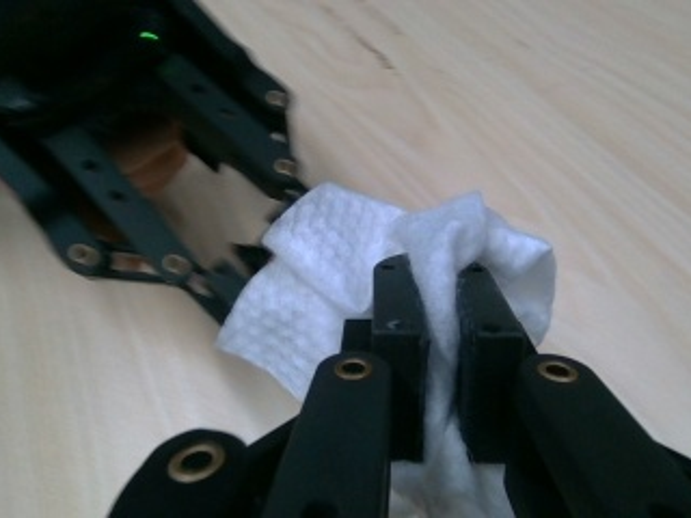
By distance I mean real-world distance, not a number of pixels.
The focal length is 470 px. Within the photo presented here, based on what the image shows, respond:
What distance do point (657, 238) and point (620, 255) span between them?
2.0 centimetres

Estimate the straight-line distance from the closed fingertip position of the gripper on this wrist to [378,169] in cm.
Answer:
13.6

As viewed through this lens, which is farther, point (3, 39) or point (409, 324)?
point (3, 39)

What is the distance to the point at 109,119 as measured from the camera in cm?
14.4

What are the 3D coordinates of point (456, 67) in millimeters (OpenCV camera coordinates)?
(67, -115, 278)

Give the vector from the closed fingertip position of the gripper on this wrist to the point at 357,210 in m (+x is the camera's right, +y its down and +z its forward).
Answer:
(-0.014, -0.019, 0.007)

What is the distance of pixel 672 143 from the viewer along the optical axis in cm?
22.4

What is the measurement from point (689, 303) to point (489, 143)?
0.386 feet

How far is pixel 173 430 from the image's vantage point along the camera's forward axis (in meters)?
0.174

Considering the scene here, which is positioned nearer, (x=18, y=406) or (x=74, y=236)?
(x=74, y=236)

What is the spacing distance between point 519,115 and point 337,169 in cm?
10.3

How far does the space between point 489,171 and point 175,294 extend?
0.157 m

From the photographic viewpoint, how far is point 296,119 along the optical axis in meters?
0.266

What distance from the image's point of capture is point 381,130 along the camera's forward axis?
254 mm

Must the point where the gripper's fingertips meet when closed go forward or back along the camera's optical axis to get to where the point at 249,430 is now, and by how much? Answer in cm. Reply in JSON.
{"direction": "forward", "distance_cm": 5.9}

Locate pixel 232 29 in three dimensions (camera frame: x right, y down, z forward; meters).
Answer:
(-0.077, -0.159, 0.328)

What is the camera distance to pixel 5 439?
7.10 inches

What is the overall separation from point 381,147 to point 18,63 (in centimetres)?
15.8

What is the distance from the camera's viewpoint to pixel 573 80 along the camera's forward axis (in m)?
0.259

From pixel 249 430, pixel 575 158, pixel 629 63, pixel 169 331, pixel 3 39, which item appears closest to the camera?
pixel 3 39

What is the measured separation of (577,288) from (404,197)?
0.287ft

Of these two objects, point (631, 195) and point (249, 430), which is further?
point (631, 195)

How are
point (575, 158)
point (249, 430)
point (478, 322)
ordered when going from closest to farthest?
point (478, 322)
point (249, 430)
point (575, 158)

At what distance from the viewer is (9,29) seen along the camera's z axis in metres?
0.118

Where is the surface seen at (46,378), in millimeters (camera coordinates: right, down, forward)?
(-117, 47, 193)

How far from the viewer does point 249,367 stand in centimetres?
18.4

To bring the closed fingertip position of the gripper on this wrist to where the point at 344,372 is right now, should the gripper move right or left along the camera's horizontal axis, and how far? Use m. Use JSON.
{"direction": "left", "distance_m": 0.017}
